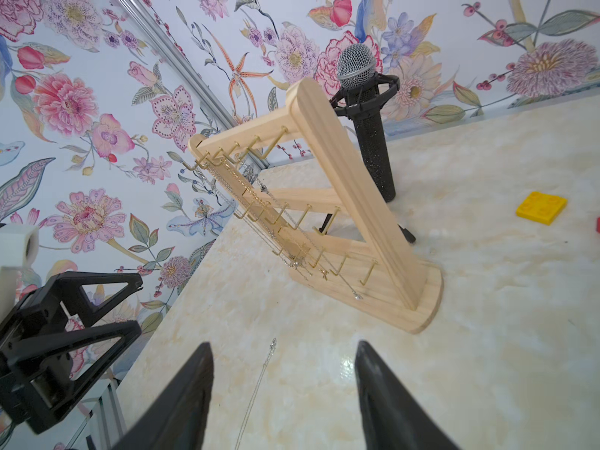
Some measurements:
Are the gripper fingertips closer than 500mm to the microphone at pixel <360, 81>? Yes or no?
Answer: yes
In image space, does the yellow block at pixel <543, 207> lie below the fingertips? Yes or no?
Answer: no
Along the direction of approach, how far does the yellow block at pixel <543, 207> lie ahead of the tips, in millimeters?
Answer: about 198mm
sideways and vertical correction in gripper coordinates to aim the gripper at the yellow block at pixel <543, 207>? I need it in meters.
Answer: right: 0.29m / down: 0.03m
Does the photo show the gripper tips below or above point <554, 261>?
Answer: below
